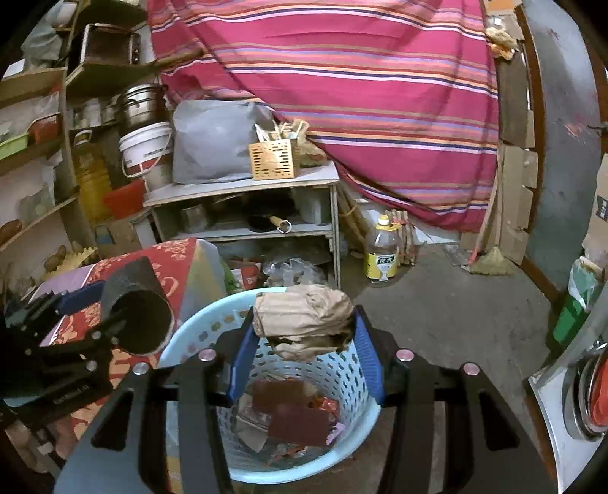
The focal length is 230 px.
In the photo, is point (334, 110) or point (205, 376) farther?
point (334, 110)

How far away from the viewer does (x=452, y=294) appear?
3.112ft

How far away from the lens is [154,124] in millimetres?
823

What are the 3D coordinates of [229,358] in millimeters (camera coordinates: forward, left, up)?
(77, 28, -41)

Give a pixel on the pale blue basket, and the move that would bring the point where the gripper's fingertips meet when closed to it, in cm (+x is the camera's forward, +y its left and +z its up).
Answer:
(197, 334), offset (14.4, 14.3, -7.7)

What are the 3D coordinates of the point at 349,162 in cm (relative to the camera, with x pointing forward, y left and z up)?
(101.9, -20.7, 40.2)

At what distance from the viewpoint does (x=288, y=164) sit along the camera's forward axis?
71.9cm

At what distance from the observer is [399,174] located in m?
1.029

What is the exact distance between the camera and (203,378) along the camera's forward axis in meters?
0.063

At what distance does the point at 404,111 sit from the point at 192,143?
3.070 ft

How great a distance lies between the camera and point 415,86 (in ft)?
2.648

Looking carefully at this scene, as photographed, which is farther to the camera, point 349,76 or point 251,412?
point 349,76

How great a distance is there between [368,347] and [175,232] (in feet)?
3.486

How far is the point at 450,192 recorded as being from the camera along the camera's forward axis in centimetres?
105.6

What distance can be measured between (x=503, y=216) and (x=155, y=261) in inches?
64.63

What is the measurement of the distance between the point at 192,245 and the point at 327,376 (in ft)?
1.357

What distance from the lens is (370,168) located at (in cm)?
102.7

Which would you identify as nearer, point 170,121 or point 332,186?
point 332,186
